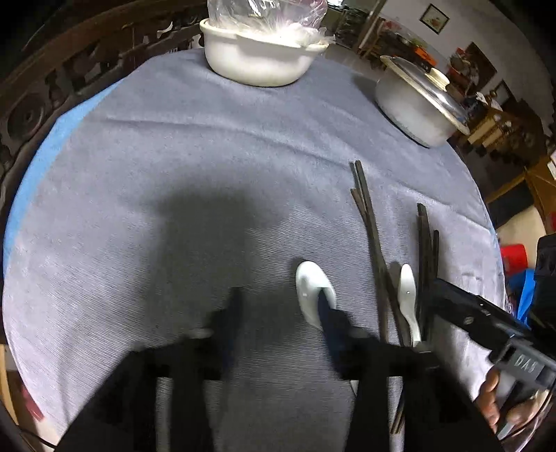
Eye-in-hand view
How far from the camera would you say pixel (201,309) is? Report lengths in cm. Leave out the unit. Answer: 13.9
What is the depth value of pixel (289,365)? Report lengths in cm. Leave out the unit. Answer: 14.2
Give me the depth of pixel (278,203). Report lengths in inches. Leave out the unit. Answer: 7.5
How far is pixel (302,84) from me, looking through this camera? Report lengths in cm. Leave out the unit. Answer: 30.5
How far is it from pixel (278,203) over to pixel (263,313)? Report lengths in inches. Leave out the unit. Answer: 3.8
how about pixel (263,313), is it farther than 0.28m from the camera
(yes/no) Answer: no
